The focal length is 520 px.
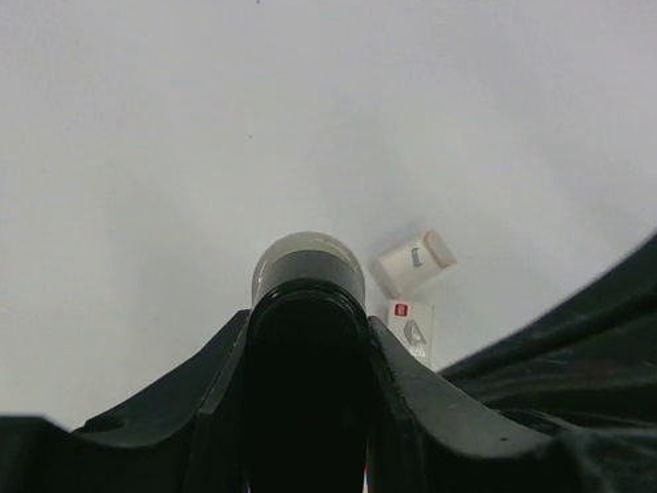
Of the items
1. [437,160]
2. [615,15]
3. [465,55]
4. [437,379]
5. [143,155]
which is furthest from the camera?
[615,15]

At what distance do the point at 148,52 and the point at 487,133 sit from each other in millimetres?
292

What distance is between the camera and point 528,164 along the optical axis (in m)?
0.439

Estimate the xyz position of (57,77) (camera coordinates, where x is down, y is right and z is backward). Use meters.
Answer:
(-0.136, -0.219, -0.412)

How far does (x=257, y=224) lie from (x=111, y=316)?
0.121m

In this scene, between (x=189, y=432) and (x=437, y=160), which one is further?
(x=437, y=160)

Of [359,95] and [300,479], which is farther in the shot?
[359,95]

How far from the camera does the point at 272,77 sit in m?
0.439

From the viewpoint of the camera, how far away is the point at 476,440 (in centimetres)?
6.5

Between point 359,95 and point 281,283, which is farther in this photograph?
point 359,95

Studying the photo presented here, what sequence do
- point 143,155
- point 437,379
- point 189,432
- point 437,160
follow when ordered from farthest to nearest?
1. point 437,160
2. point 143,155
3. point 437,379
4. point 189,432

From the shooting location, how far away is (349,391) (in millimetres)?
113

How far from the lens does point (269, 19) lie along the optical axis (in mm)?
465

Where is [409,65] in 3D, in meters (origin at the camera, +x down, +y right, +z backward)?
(-0.158, 0.071, -0.464)

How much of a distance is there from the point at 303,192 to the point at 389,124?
0.323ft

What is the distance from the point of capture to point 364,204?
0.402 m

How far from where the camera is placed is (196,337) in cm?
34.5

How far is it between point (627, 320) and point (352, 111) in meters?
0.342

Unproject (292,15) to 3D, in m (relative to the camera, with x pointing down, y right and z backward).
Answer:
(-0.207, -0.033, -0.470)

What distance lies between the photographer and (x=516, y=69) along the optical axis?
1.571ft

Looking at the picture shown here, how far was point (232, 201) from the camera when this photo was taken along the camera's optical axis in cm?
38.8

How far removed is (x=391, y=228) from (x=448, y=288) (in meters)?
0.061

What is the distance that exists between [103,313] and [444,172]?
27.8 centimetres
